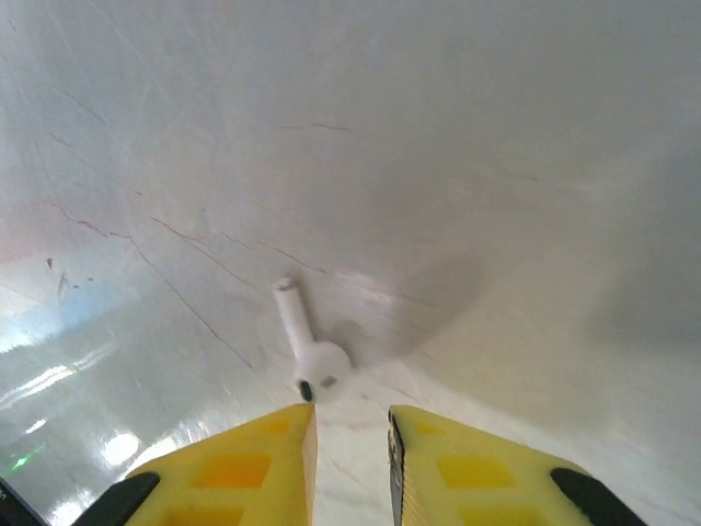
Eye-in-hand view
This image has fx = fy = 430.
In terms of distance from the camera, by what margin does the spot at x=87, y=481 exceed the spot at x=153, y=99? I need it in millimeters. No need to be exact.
~102 millimetres
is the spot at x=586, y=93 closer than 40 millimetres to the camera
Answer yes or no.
no
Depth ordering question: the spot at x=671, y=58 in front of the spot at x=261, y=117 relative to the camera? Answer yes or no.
yes
